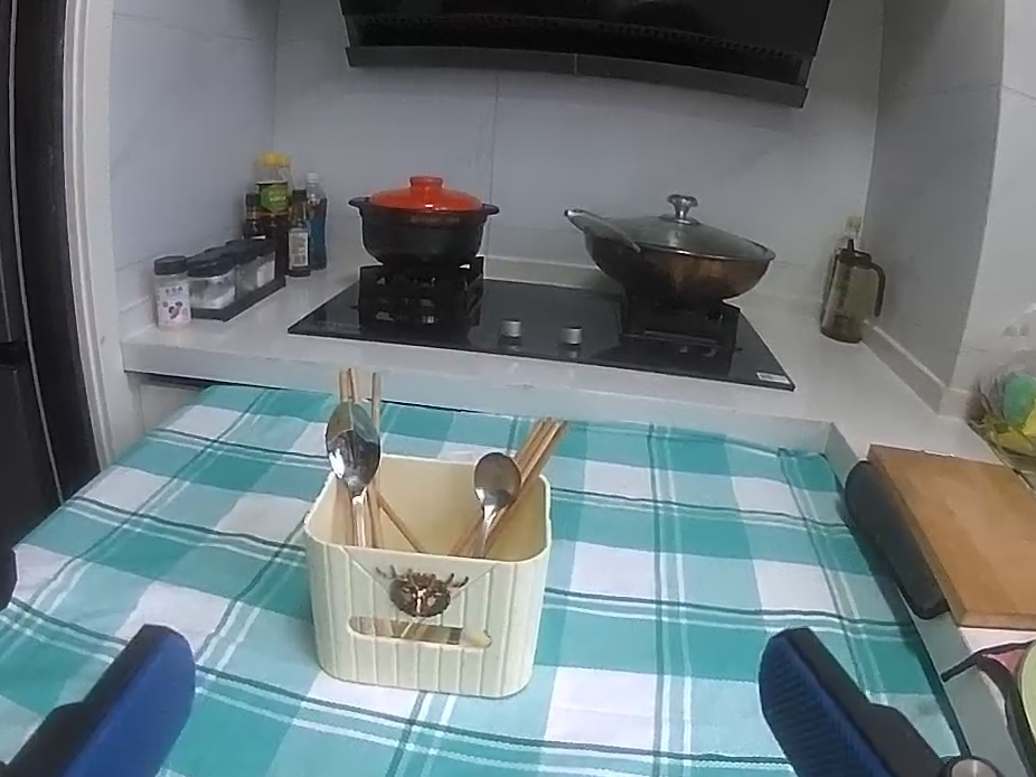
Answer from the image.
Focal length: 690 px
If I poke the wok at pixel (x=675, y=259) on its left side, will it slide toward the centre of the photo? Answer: No.
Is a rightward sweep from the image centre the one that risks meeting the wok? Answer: Yes.
